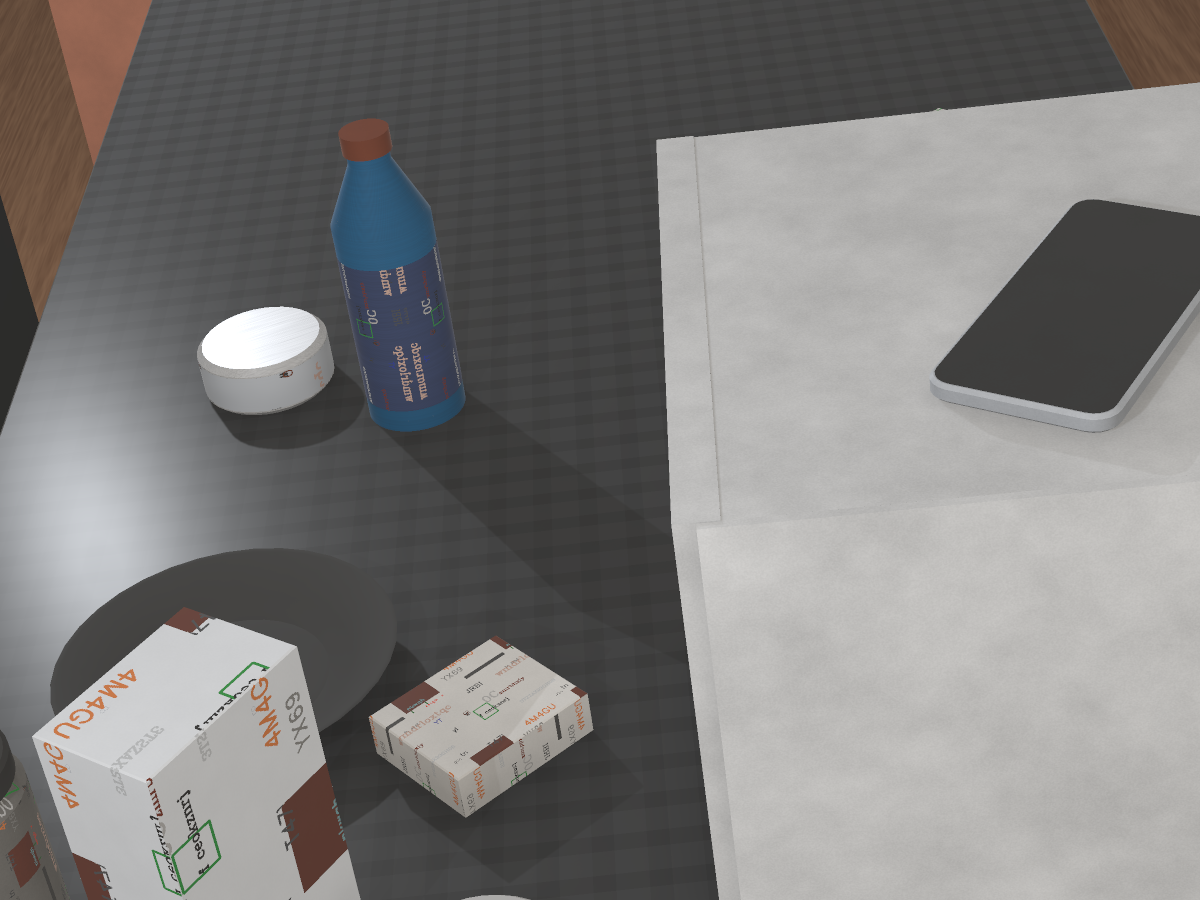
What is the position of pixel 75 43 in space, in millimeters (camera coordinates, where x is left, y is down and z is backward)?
(653, -506, -2805)

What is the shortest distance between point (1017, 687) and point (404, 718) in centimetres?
40.6

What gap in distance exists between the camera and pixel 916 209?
95.3 cm

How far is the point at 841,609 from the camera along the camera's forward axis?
0.801 m

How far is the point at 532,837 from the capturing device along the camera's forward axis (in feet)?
3.579

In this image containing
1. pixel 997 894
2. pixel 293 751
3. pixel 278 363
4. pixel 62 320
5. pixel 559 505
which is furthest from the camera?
pixel 62 320

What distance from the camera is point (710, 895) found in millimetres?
1044

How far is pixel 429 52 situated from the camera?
1.893 meters

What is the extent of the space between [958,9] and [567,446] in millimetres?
663

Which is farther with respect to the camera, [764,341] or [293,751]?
[293,751]

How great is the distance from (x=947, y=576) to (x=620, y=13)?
1199 millimetres

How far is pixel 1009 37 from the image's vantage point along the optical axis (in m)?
1.779

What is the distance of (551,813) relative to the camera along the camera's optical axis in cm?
110.3

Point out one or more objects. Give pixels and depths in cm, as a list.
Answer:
- box [481,725]: 112.5 cm
- phone [1081,319]: 84.9 cm

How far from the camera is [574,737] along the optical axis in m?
1.142

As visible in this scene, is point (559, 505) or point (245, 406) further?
point (245, 406)

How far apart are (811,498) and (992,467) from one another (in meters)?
0.065

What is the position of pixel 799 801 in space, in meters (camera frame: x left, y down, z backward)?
(-0.076, 0.133, -0.852)
